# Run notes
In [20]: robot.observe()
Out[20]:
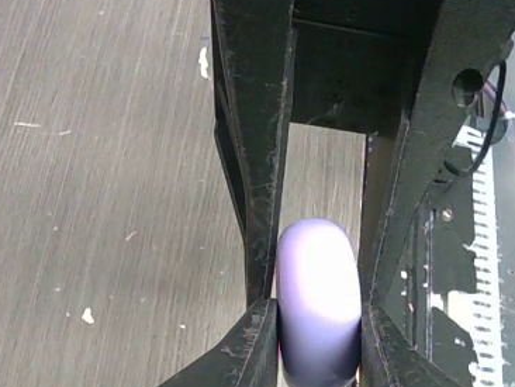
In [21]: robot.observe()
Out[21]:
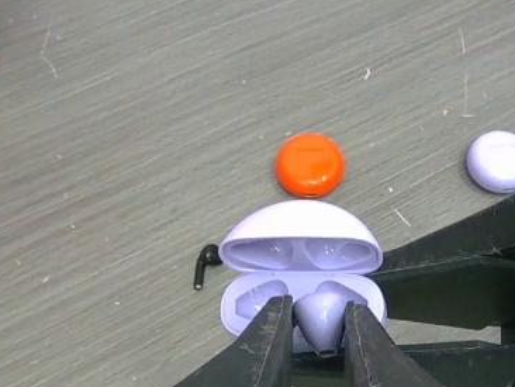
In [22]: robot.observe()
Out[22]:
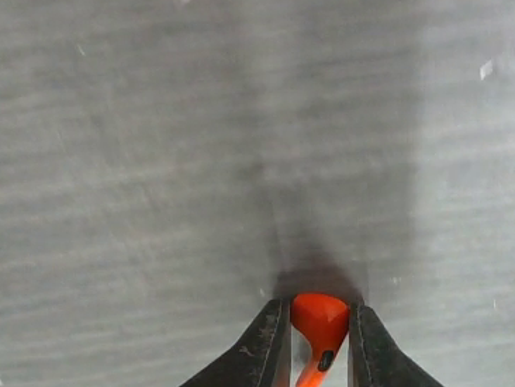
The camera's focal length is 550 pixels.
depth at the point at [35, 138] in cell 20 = 429 mm
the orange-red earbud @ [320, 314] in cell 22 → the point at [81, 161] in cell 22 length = 70 mm
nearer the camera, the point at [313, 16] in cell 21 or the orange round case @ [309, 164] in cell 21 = The orange round case @ [309, 164] in cell 21
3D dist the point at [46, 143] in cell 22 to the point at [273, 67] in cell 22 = 55 mm
